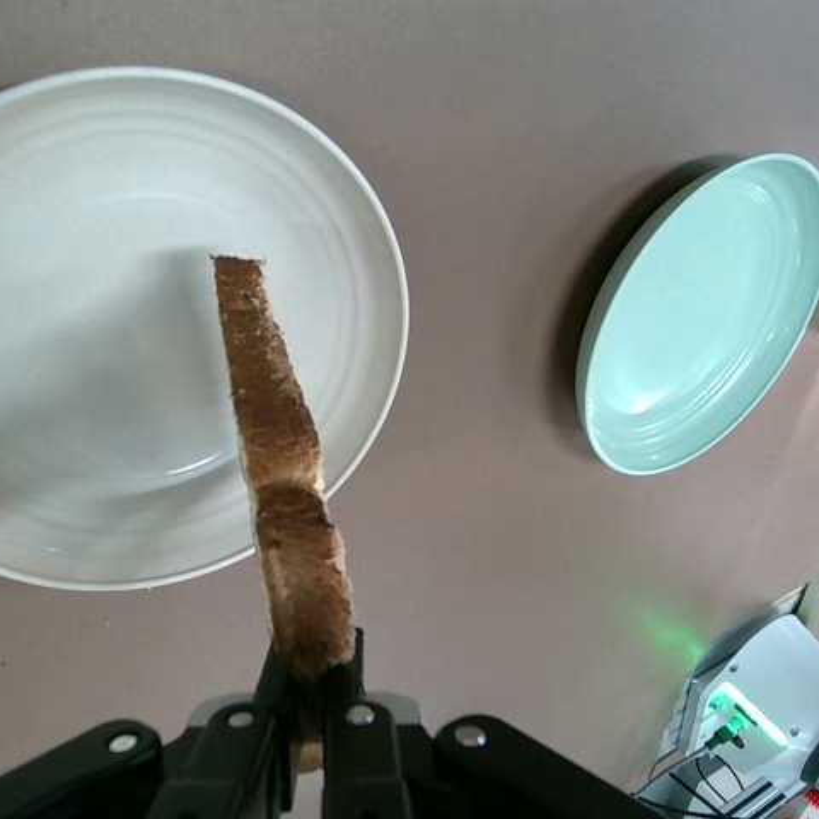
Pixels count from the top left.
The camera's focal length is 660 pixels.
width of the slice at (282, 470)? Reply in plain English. The physical width of the slice at (282, 470) comes out to 16 millimeters.
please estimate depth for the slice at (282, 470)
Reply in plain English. The camera depth at the slice at (282, 470) is 135 millimeters.
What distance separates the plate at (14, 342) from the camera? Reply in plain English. In this image, the depth of the plate at (14, 342) is roughly 220 millimeters.
